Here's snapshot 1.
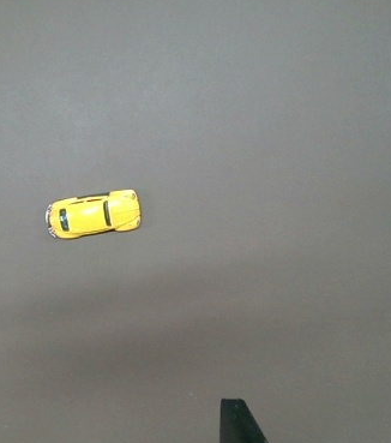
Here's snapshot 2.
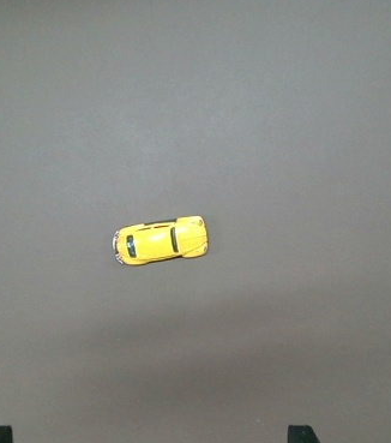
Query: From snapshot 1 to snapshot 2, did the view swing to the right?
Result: No
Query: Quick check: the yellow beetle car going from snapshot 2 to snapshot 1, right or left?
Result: Left
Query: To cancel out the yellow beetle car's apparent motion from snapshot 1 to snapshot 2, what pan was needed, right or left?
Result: Right
